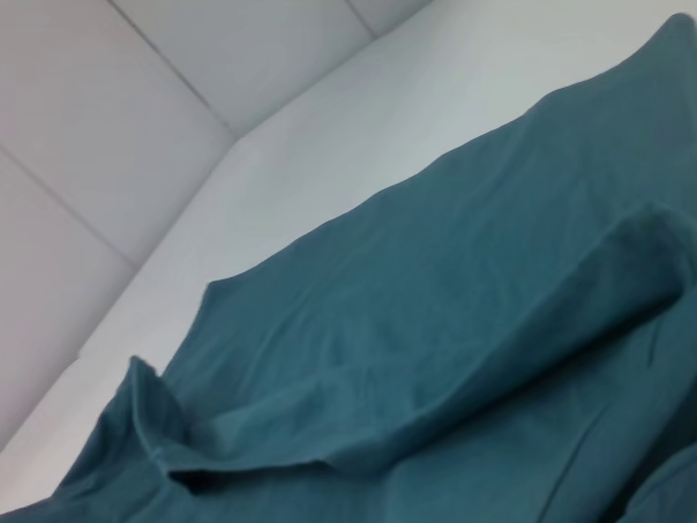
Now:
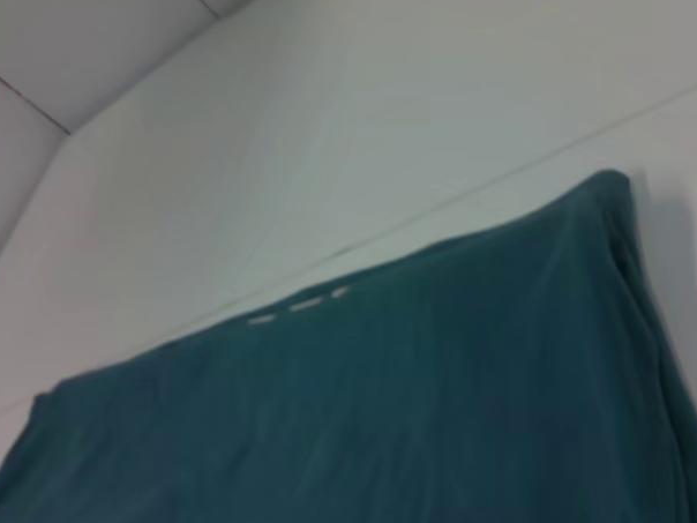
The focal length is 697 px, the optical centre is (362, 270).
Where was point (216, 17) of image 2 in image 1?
[373, 37]
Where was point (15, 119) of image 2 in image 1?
[201, 120]
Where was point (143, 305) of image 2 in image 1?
[303, 212]
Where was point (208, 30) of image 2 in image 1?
[366, 45]
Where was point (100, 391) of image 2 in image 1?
[267, 266]
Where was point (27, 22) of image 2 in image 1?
[222, 37]
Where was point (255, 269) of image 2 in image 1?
[398, 167]
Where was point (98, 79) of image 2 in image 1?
[271, 88]
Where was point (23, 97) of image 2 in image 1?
[209, 104]
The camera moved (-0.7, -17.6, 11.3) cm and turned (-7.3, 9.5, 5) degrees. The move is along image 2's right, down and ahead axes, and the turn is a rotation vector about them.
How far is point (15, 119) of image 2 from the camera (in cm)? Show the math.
Match in image 1: (201, 120)
Lens distortion: small
Corrected for the turn = (201, 120) rotated by (7.3, -9.5, -5) degrees = (46, 34)
Shift in y = 34 - 119 = -85 px
Pixels from centre = 34 - 270 = -236 px
Depth = (focal length · move down - pixels from centre · move ahead) / shift = (697 · (-17.6) - (-236) · 11.3) / (-85) = (-12267.2 - (-2666.8)) / (-85) = -9600.4 / (-85) = 112.9 cm
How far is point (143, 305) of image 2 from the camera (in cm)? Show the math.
Match in image 1: (303, 212)
Lens distortion: small
Corrected for the turn = (303, 212) rotated by (7.3, -9.5, -5) degrees = (172, 129)
Shift in y = 129 - 305 = -176 px
Pixels from centre = 129 - 270 = -141 px
Depth = (focal length · move down - pixels from centre · move ahead) / shift = (697 · (-17.6) - (-141) · 11.3) / (-176) = (-12267.2 - (-1593.3)) / (-176) = -10673.9 / (-176) = 60.6 cm
